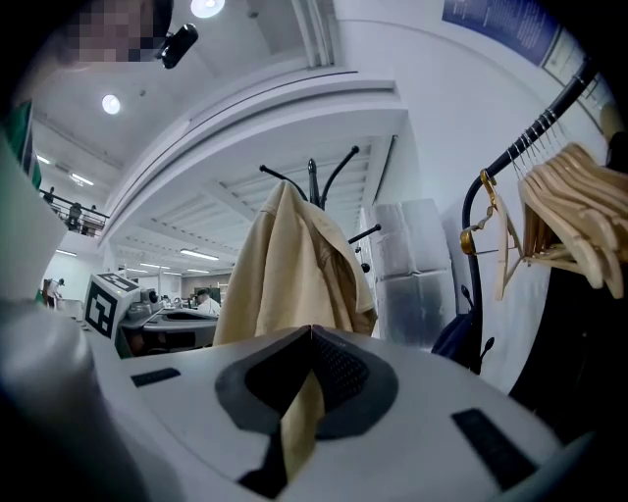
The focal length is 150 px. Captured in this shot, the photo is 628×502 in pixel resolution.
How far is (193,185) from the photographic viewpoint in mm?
1196

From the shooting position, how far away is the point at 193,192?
161.7cm

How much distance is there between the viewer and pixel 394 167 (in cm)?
110.8

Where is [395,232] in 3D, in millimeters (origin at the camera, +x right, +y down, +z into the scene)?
(353, -91, 590)

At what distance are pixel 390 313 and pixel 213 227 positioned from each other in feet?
11.087

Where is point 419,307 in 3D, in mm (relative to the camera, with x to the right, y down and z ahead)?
(434, 221, 517)

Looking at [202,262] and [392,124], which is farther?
[202,262]

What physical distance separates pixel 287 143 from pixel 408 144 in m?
0.876

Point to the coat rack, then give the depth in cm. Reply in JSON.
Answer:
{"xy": [313, 181], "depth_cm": 44.3}

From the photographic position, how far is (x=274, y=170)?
152.5cm

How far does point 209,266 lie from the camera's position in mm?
3781

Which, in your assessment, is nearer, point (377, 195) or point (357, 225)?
point (377, 195)

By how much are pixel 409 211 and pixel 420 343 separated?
58.2cm

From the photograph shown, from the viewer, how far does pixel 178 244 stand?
2.814 m

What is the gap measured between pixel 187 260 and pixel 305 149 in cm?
433.9

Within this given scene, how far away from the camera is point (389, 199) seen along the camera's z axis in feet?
4.647

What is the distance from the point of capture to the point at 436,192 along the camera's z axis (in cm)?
65.4

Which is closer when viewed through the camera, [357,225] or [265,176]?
[265,176]
